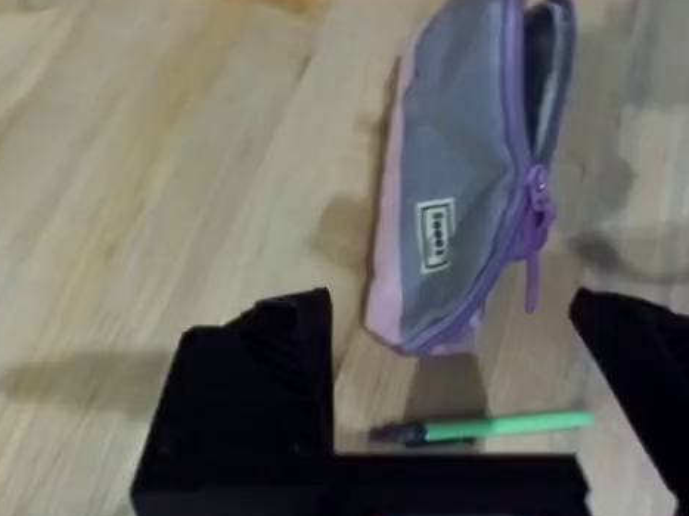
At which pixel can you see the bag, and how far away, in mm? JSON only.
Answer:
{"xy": [453, 187], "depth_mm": 277}

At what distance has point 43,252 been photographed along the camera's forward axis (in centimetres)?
29.0

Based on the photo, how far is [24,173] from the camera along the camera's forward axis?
299 millimetres

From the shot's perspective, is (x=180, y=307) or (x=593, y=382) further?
(x=593, y=382)

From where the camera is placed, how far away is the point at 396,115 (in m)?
0.336

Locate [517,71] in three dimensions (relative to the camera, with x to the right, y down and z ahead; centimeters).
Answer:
(8.7, -9.4, 27.6)

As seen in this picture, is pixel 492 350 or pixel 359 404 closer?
pixel 359 404

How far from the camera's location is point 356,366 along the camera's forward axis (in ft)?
1.039

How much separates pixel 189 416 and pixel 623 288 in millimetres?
352

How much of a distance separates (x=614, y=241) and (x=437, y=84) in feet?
0.594

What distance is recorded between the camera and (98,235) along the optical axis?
0.983 ft

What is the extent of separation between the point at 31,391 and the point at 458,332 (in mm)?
223

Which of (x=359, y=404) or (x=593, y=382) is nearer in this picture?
(x=359, y=404)

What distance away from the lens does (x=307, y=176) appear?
0.341 metres

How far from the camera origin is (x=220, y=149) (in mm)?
331

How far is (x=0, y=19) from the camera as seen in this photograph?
1.044 ft

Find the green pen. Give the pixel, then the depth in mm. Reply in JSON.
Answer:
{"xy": [483, 428], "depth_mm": 319}

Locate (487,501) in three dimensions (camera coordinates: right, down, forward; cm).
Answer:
(2.2, 3.7, 8.1)

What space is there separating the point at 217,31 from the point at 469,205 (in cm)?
20.9
